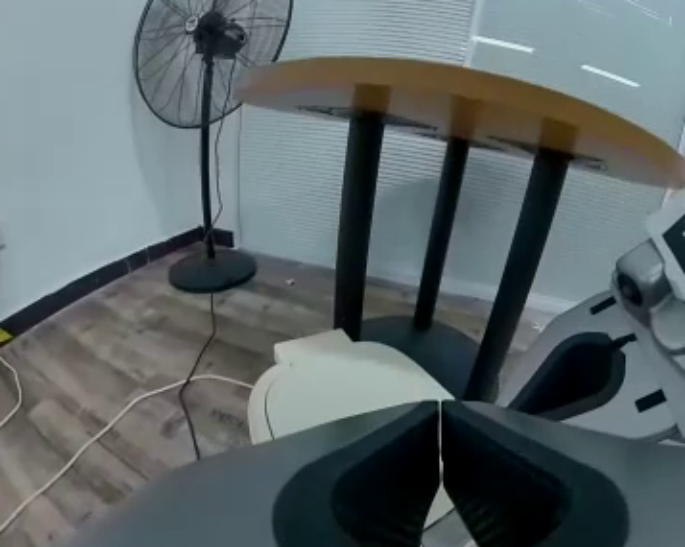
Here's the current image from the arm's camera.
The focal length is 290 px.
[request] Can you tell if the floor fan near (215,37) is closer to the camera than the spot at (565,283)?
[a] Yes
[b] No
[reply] a
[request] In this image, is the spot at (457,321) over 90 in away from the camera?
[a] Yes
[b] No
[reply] b
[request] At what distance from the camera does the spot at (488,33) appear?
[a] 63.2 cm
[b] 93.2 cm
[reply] b
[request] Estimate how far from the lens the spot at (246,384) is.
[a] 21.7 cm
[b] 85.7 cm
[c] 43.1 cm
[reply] b
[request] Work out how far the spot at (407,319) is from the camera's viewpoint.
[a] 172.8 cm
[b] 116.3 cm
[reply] b
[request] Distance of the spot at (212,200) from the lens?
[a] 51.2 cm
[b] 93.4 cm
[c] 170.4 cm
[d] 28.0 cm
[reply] c
